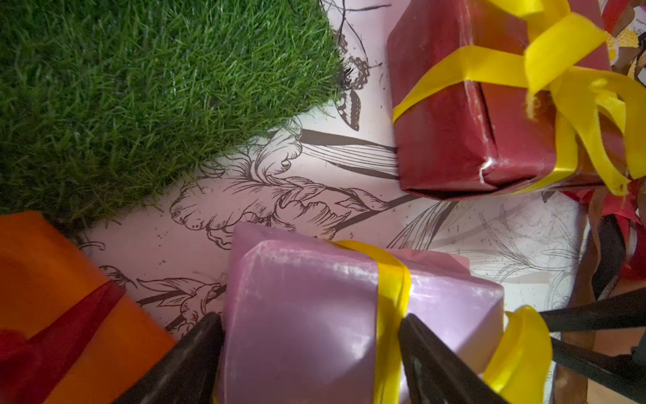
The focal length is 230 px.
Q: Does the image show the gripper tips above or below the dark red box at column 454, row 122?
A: below
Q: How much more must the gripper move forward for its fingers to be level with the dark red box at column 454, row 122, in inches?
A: 2.9 inches
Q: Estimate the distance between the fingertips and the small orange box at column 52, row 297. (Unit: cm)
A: 10.2 centimeters
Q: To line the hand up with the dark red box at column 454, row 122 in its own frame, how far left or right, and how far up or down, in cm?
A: right: 8.3 centimeters, up: 6.5 centimeters
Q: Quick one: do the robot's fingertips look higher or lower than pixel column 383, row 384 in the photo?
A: higher
